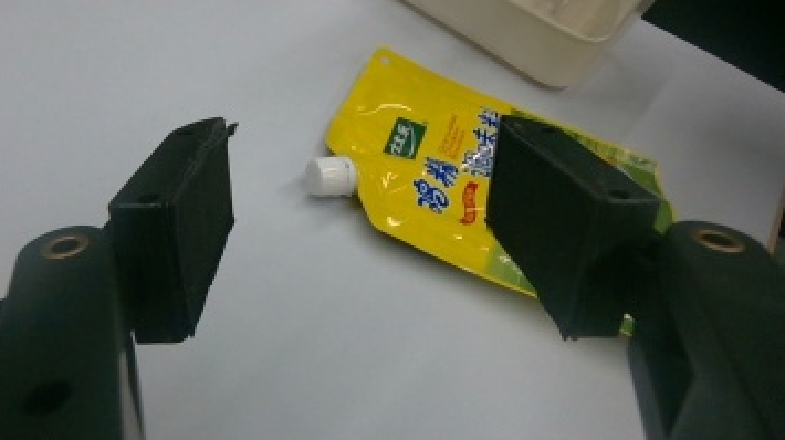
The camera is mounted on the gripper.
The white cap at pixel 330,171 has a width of 2.6 cm.
